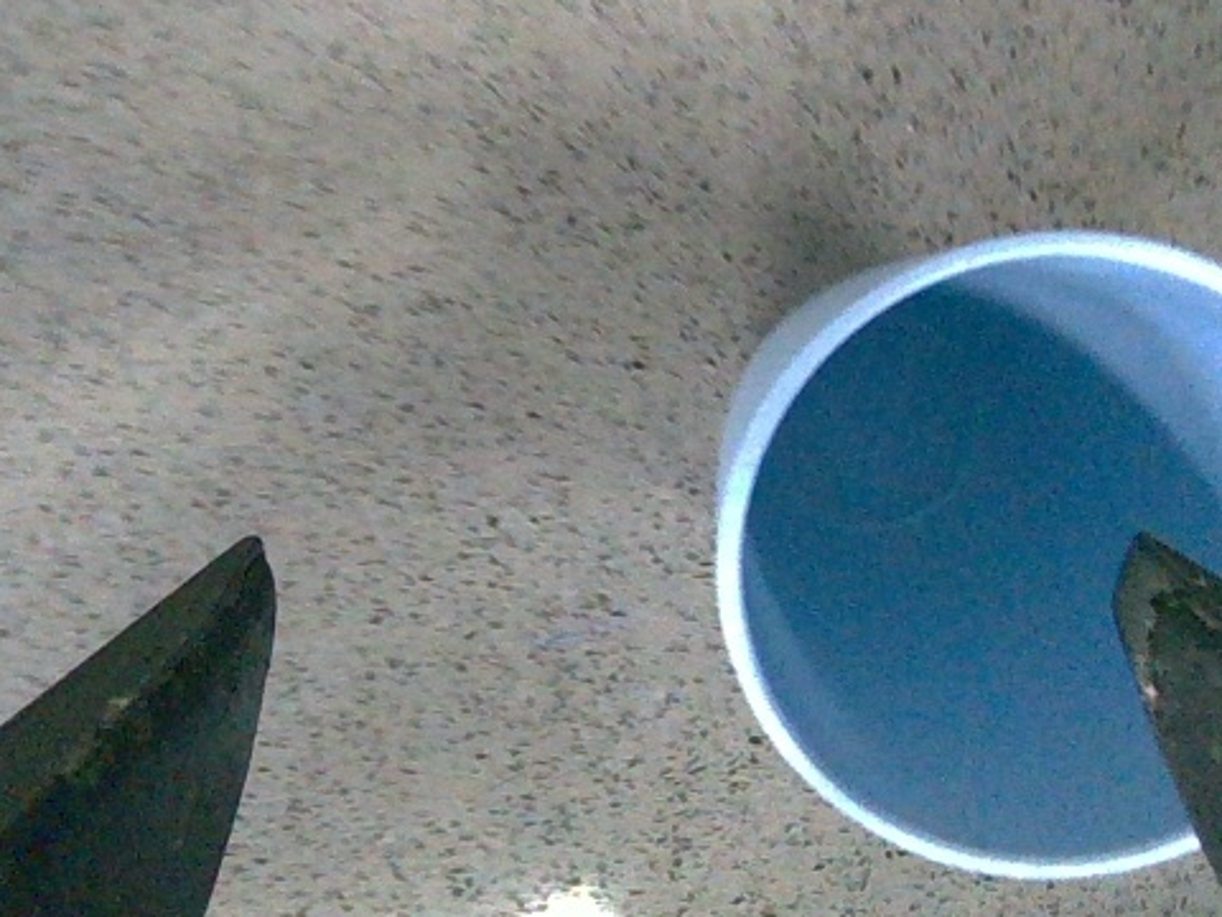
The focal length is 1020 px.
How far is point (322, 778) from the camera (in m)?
0.234
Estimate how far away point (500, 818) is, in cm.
23.3
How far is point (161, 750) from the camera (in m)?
0.078
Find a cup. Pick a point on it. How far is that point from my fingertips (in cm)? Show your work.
Where the fingertips would meet: pixel (676, 573), depth: about 10.2 cm
Cup: pixel (958, 434), depth: about 21.3 cm
Forward = object depth - fingertip depth = 21.3 - 10.2 = 11.1 cm
Right of the fingertips: about 6.9 cm
Down from the fingertips: about -0.6 cm
Straight-line distance = sqrt(forward^2 + right^2 + down^2) = sqrt(11.1^2 + 6.9^2 + (-0.6)^2) = 13.1 cm
